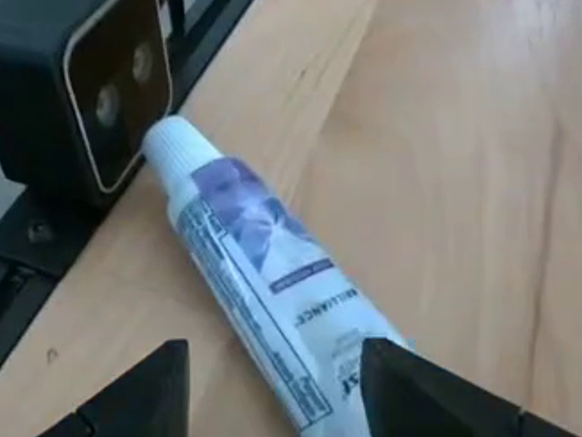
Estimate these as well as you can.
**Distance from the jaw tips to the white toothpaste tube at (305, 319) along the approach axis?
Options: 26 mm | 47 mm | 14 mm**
14 mm

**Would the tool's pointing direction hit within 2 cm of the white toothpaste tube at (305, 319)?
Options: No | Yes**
Yes

